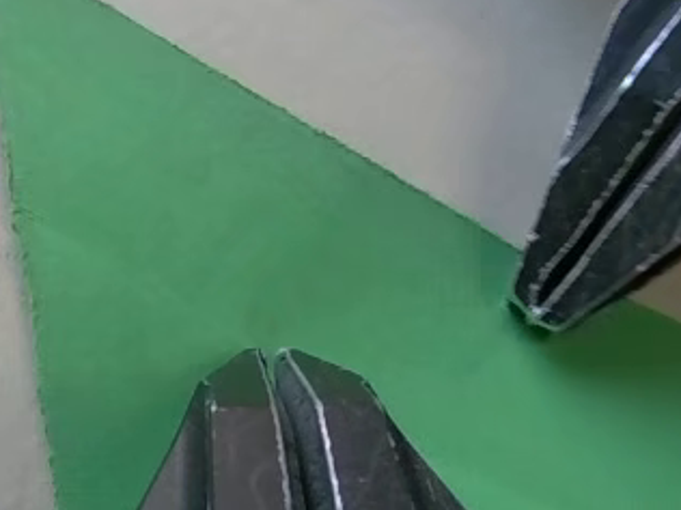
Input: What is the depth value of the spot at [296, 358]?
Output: 3.3 inches
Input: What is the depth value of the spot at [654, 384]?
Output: 4.7 inches
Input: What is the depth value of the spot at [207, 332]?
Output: 3.8 inches
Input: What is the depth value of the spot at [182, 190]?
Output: 4.2 inches
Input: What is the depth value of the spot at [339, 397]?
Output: 3.0 inches
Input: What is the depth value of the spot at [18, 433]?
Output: 3.4 inches
